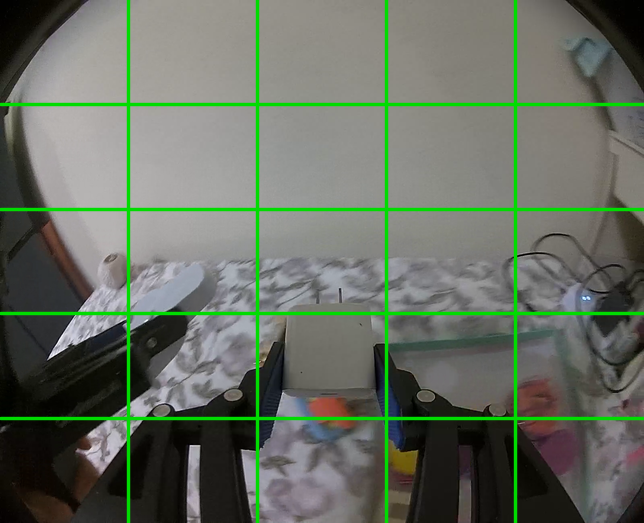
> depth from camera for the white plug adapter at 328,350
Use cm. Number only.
10.4
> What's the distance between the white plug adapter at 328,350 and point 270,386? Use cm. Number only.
3.1
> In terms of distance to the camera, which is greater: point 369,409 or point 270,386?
point 369,409
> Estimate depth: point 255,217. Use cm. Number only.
45.4
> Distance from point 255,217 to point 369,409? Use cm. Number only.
38.8
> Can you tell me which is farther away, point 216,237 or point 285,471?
point 216,237
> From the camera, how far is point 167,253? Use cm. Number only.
59.5
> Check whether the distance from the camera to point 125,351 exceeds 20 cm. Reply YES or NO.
NO
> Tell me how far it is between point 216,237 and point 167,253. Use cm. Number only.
22.1
